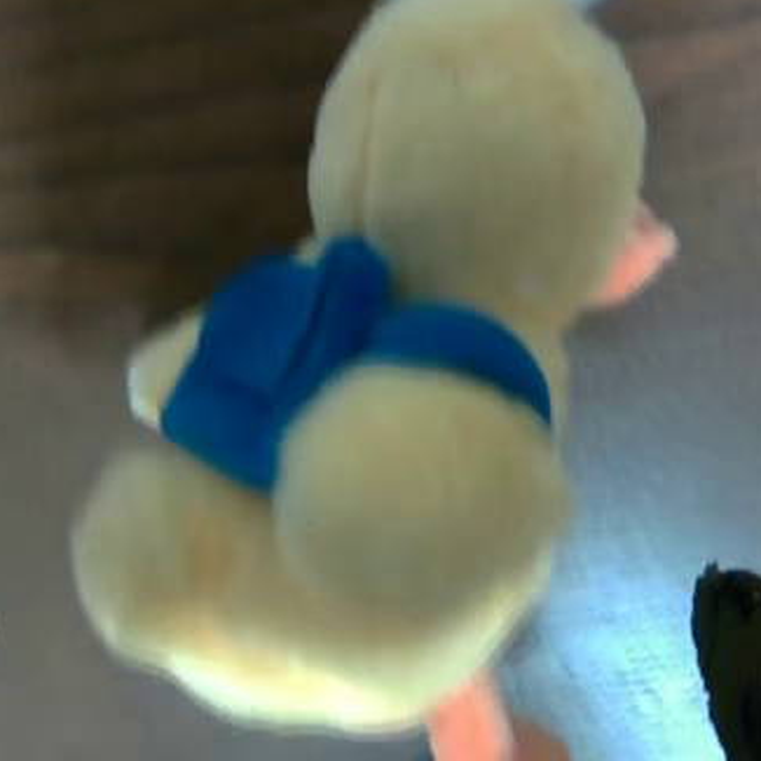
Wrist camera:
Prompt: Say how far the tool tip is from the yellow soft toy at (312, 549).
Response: 1.9cm

